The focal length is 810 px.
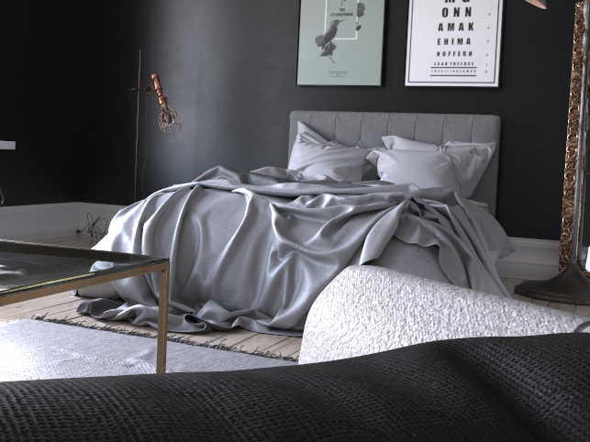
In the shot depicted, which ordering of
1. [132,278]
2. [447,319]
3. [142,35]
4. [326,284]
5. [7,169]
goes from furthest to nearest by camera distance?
[142,35] > [7,169] > [132,278] > [326,284] > [447,319]

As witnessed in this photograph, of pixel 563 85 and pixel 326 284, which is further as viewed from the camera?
pixel 563 85

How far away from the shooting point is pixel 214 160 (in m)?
7.59

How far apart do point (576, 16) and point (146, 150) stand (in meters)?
4.03

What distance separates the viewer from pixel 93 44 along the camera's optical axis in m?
7.99

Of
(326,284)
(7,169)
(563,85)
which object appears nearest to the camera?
(326,284)

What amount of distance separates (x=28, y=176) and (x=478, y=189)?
4.03 meters

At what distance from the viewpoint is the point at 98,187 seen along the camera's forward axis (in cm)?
807

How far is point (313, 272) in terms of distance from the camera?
4202 mm

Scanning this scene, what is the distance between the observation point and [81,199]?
8.15 meters

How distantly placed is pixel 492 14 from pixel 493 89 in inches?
23.7

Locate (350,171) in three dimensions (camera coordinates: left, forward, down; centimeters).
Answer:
(-44, 645, -40)

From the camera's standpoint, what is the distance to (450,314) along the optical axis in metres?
0.75

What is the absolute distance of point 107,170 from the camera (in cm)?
801

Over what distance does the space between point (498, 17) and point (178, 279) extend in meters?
3.64

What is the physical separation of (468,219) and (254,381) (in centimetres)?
435

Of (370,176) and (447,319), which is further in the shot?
(370,176)

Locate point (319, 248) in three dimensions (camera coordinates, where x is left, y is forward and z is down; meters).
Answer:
(-0.13, 4.26, 0.14)

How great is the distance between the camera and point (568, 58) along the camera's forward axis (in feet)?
21.1

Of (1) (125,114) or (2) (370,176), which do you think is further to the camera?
(1) (125,114)

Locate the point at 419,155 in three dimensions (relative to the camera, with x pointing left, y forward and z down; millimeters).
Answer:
(-949, 6236, -502)

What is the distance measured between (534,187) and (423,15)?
1679 mm

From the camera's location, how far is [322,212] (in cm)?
437
